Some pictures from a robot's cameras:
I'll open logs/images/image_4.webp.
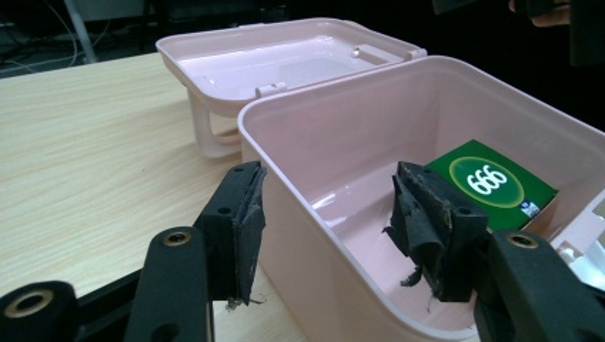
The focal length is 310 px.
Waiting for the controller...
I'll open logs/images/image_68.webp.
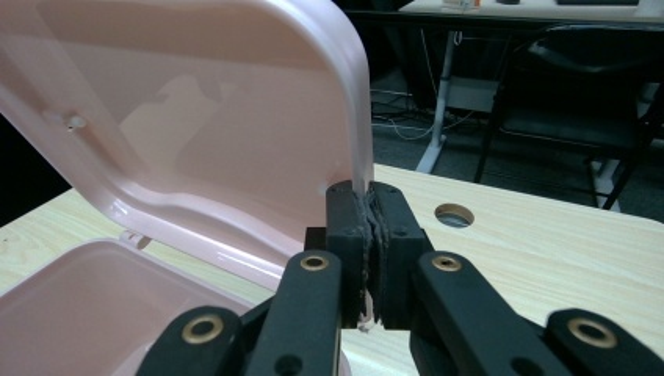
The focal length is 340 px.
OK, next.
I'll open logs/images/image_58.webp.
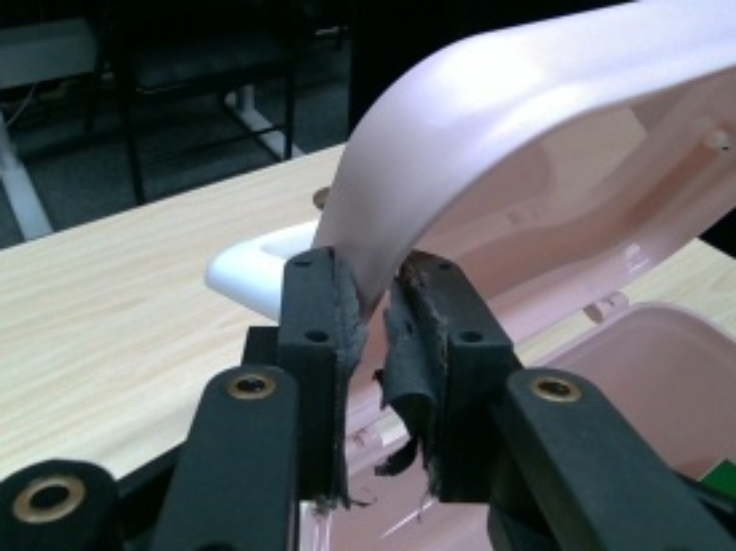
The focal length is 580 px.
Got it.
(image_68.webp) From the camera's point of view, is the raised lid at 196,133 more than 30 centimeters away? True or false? false
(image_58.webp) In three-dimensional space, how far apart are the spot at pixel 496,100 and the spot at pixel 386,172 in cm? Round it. 2 centimeters
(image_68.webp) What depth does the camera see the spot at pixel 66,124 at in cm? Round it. 21 centimeters
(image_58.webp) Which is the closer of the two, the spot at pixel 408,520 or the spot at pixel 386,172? the spot at pixel 386,172
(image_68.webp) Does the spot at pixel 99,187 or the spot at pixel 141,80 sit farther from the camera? the spot at pixel 99,187
